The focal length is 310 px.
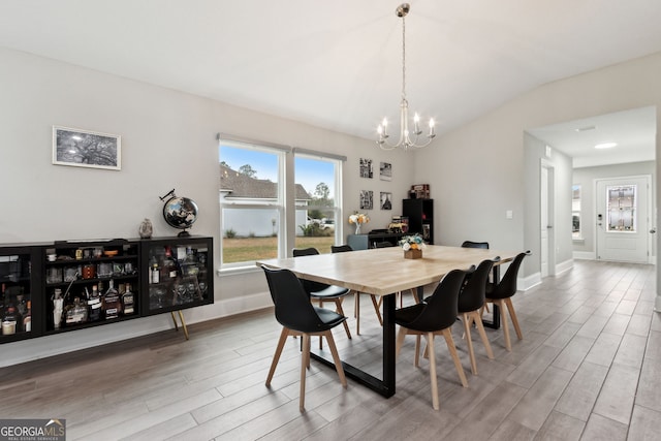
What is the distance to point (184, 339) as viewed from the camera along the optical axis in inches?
116

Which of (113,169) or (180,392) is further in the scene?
(113,169)

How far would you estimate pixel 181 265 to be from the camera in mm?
3096

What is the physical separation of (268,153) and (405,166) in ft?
9.73

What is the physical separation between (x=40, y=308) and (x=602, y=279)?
7.69m

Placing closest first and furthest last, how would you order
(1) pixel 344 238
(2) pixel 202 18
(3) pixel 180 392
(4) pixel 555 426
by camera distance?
(4) pixel 555 426, (3) pixel 180 392, (2) pixel 202 18, (1) pixel 344 238

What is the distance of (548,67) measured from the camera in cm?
395

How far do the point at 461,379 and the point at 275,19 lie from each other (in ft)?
10.2

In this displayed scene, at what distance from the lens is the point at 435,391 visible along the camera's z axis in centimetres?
185

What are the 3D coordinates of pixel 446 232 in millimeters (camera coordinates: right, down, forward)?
(2173, 232, 5746)

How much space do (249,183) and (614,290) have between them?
5547 mm

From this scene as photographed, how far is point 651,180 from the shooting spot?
696 cm

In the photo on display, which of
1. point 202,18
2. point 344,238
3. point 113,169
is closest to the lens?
point 202,18

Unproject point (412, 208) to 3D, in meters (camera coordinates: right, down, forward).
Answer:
(1.53, -0.23, 5.73)

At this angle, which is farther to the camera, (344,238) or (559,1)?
(344,238)

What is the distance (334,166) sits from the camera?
4852 mm

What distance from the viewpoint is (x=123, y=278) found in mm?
2744

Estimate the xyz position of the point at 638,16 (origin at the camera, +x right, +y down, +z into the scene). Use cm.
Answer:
(300, -199, 299)

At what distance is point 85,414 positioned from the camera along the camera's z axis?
5.98 feet

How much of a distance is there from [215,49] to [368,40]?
1456mm

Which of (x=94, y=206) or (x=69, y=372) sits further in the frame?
(x=94, y=206)

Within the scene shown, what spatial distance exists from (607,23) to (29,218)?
5.65 meters

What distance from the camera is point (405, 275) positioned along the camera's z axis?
1985 mm
